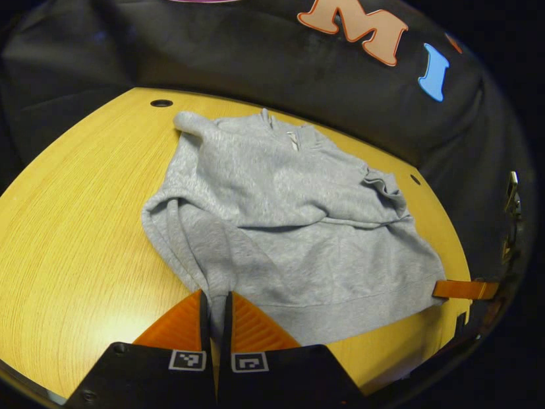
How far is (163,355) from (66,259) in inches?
6.44

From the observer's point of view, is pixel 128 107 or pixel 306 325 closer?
pixel 306 325

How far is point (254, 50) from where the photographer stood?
0.378 metres

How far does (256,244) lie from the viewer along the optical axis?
192 mm

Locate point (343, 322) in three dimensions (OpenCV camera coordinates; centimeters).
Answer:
(7.8, 12.7, 17.1)

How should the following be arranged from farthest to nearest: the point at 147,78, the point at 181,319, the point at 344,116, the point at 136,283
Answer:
the point at 344,116 → the point at 147,78 → the point at 136,283 → the point at 181,319

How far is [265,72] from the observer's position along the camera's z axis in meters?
0.434

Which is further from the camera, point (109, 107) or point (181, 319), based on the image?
point (109, 107)

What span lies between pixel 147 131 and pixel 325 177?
0.307m

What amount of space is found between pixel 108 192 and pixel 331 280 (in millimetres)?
273

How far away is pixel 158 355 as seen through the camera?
0.177ft

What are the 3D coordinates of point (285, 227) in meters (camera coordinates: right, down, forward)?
(0.015, 0.028, 0.233)

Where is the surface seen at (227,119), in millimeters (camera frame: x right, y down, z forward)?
(-78, -183, 365)

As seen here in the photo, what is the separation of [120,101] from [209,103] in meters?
0.221

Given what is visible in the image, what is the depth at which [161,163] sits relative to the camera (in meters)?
0.255

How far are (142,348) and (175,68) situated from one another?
1.881 feet

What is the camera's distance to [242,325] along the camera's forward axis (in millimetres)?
97

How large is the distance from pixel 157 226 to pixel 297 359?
171 millimetres

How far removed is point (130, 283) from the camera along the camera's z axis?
0.140m

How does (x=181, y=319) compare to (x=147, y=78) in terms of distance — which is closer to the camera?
(x=181, y=319)

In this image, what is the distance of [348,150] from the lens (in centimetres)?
53.7

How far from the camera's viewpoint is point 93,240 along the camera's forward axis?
14.7cm

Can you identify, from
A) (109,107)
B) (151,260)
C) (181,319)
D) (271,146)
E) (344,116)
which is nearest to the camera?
(181,319)
